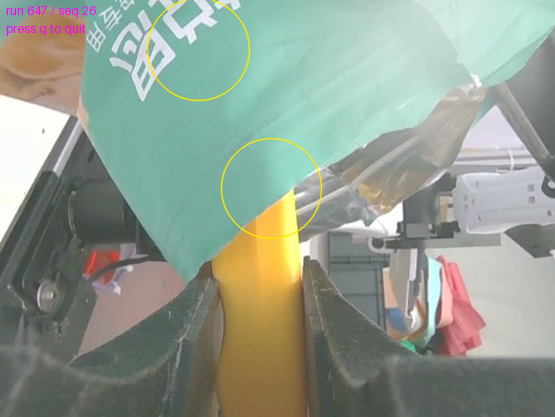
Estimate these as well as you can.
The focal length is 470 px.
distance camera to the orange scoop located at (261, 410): 0.113 m
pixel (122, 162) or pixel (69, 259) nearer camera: Pixel (122, 162)
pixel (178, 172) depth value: 0.130 m
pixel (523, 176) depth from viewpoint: 0.403 m
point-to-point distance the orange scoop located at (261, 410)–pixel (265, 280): 0.032 m
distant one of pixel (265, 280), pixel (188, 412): Pixel (265, 280)
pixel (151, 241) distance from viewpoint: 0.404 m
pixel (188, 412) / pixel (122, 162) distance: 0.078 m
